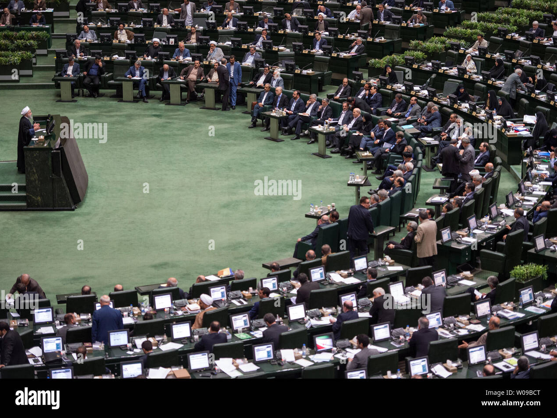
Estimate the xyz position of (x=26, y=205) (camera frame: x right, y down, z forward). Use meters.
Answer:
(-5.68, -0.08, 17.71)

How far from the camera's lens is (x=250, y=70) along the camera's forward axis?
26.2 meters

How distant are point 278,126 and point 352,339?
481 inches

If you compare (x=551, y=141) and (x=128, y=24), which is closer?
(x=551, y=141)

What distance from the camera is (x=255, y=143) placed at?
74.1 ft

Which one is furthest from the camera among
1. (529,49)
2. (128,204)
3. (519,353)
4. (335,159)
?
(529,49)

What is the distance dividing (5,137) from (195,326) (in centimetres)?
1264

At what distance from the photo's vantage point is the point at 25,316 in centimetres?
1262

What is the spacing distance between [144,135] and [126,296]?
10.9 metres

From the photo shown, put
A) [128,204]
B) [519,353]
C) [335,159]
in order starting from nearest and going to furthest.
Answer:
[519,353] < [128,204] < [335,159]

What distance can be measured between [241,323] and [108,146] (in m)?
11.4

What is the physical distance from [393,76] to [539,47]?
17.0 feet

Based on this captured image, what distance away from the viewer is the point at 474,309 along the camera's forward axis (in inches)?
485

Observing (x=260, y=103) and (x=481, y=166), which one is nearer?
(x=481, y=166)

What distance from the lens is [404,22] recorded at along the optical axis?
2954 cm

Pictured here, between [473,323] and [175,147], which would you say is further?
[175,147]

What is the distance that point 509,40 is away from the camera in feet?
87.9

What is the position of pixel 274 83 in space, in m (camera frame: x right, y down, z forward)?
(-0.14, -3.97, 24.97)

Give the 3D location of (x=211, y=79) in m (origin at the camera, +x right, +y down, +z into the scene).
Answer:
(-2.21, -4.25, 25.84)

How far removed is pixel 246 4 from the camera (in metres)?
31.3

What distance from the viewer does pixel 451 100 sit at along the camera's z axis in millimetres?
22395

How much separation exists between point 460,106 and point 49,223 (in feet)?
38.7

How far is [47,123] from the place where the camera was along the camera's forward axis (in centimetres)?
1884
